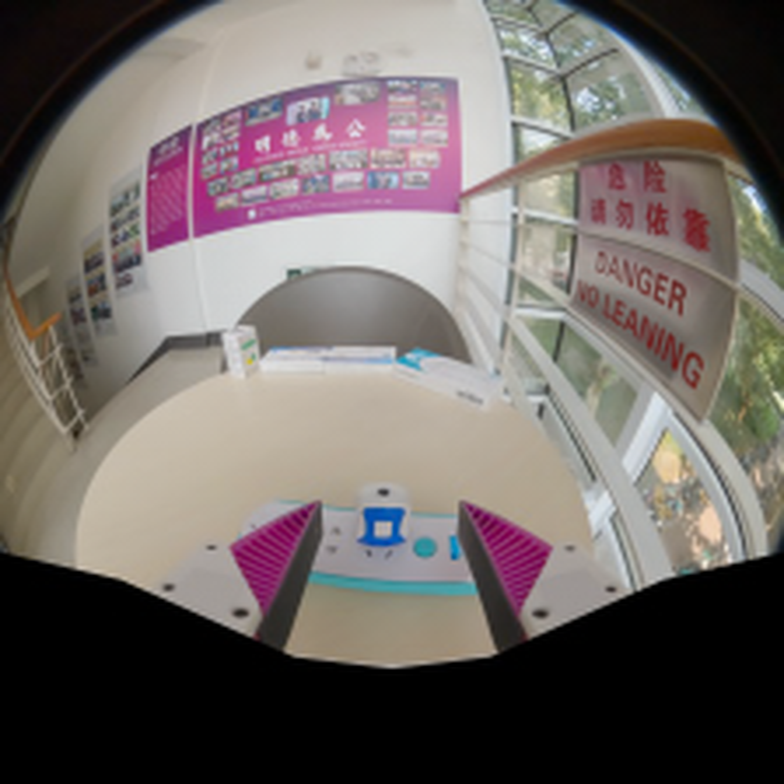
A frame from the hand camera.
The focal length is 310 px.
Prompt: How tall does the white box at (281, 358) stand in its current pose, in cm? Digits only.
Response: 2.4

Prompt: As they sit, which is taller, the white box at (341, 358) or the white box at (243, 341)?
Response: white box at (243, 341)

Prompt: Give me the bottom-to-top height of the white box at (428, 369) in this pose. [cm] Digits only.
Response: 2.8

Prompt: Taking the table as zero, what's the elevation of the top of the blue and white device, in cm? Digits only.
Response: 7.9

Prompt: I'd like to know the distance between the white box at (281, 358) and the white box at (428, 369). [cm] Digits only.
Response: 24.0

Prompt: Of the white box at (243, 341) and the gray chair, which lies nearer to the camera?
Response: white box

